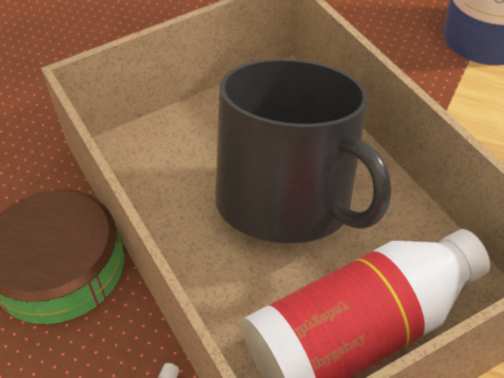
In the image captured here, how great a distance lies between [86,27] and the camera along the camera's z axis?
0.64 meters

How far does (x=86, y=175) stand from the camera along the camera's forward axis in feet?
1.71

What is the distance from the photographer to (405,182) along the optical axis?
1.664 ft

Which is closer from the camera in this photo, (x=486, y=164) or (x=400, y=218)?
(x=486, y=164)

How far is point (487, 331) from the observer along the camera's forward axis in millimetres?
367

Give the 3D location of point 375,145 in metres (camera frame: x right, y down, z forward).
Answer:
(0.089, -0.032, 0.531)

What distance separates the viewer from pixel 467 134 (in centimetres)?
43.5

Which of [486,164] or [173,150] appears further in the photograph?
[173,150]

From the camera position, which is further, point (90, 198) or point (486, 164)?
point (90, 198)

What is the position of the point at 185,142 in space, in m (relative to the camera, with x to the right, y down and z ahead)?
(-0.049, -0.035, 0.542)

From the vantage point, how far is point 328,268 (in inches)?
18.29

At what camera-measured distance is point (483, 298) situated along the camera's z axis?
0.45 meters

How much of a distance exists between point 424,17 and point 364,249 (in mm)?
254

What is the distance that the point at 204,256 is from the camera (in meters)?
0.47

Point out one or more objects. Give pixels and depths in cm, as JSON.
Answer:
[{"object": "can", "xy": [57, 257], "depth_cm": 44.1}, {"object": "bottle", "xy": [364, 309], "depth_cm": 38.4}]

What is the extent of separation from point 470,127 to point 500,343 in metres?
0.20

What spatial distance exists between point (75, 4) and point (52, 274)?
12.67 inches

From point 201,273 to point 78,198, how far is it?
9.3cm
